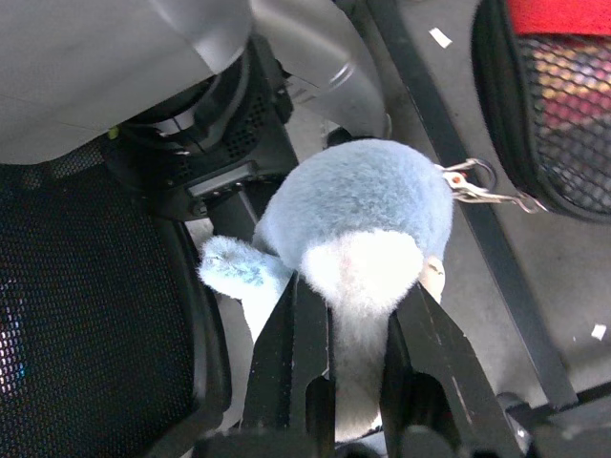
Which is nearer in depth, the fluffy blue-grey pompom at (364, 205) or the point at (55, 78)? fluffy blue-grey pompom at (364, 205)
